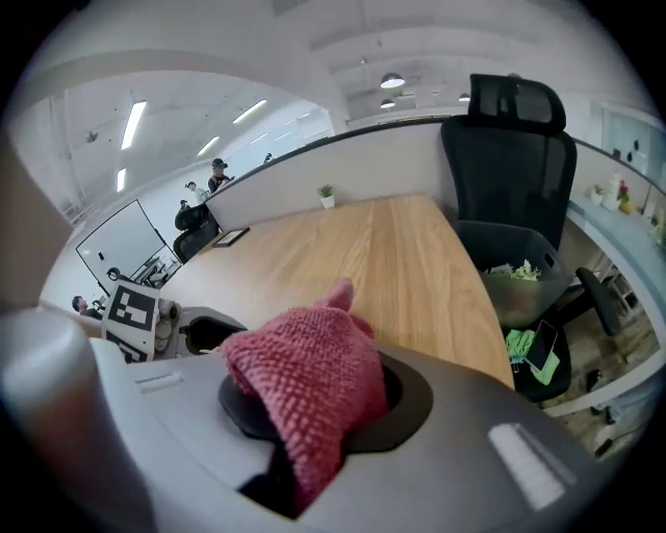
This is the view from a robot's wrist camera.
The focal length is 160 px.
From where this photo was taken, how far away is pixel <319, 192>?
Approx. 61.7 centimeters.
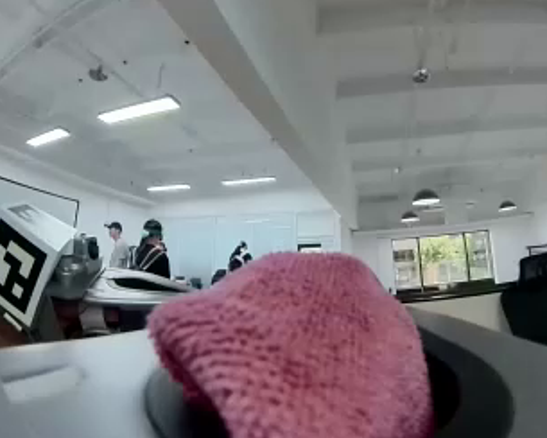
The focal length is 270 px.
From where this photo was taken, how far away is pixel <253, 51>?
Approx. 121.1 centimeters.
